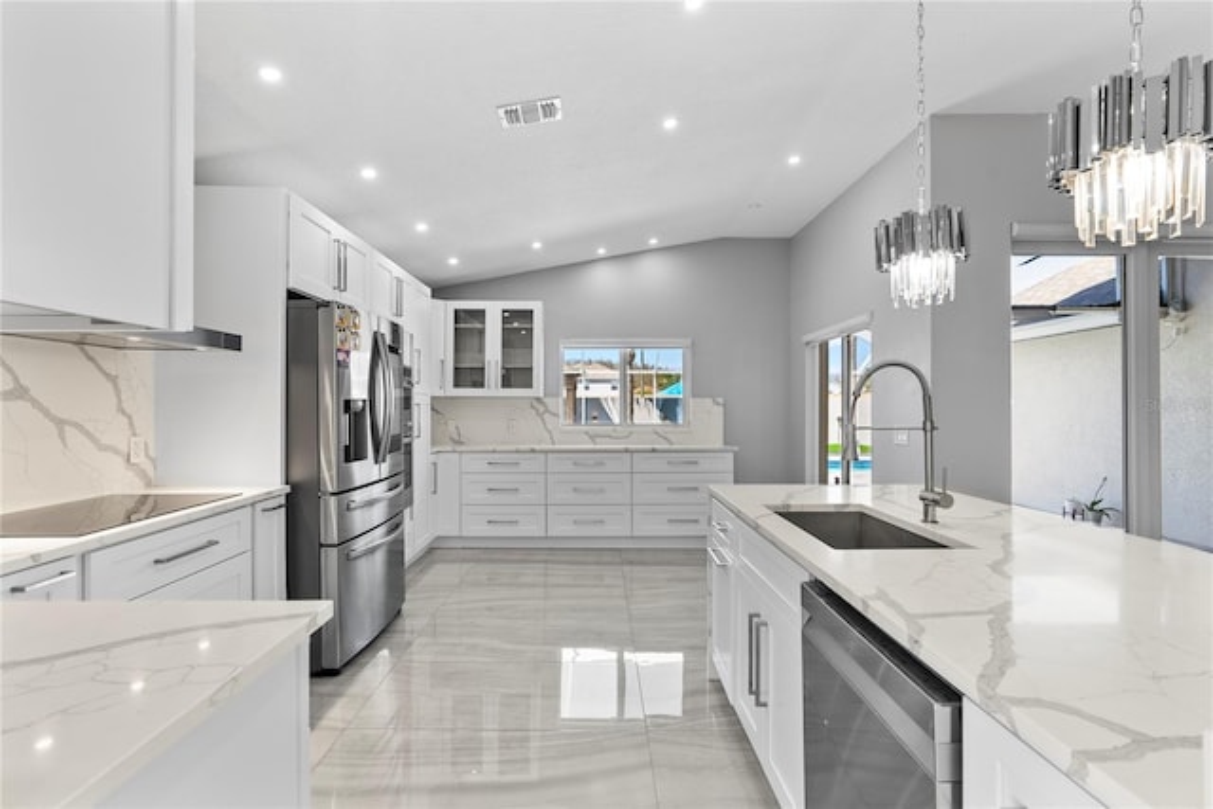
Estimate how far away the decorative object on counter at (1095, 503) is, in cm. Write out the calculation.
Endpoints: (1061, 513), (1107, 484)
True size ~ 32.7 cm
Size in pixels = sqrt((1107 - 1061)**2 + (513 - 484)**2) = 54 px
Focal length ~ 630 px
Depth = focal length * true size / size in pixels = 630 * 32.7 / 54 = 381.5 cm
